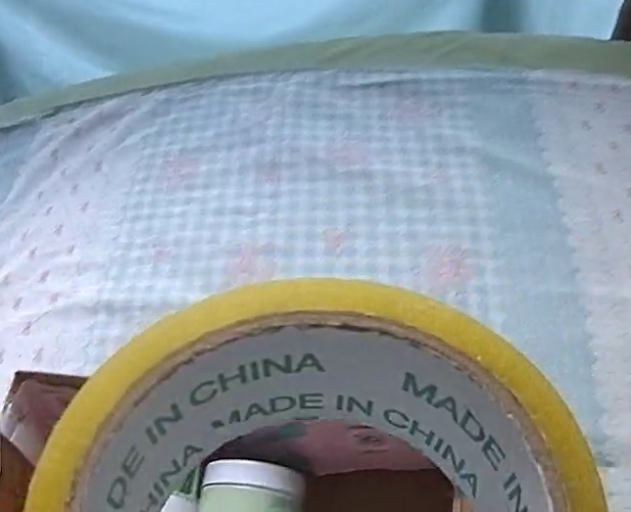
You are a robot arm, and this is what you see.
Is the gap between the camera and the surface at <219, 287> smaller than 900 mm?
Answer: Yes.
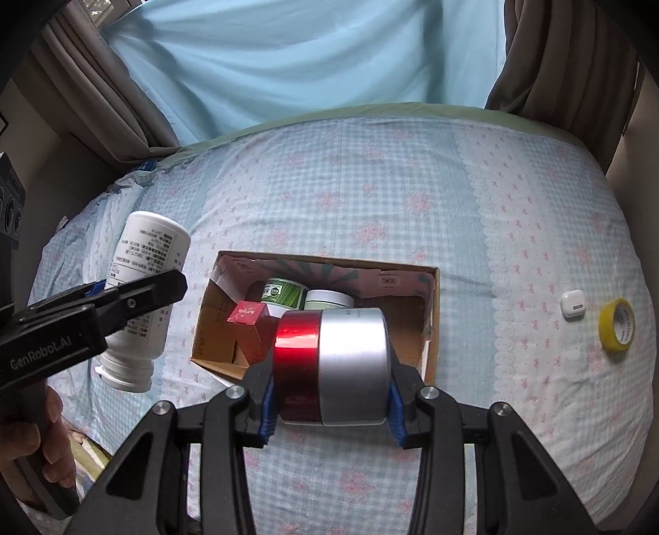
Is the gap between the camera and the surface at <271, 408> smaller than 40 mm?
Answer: No.
